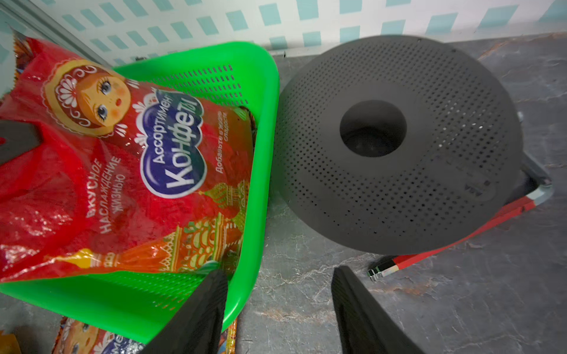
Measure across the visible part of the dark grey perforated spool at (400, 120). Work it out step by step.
Real span ≈ 19.6 cm
Edge pixels: (385, 253), (410, 37)
Apparent span = √((410 - 385)² + (253 - 37)²) = 217 px
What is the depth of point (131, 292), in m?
0.19
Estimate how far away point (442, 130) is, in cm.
16.2
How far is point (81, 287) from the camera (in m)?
0.19
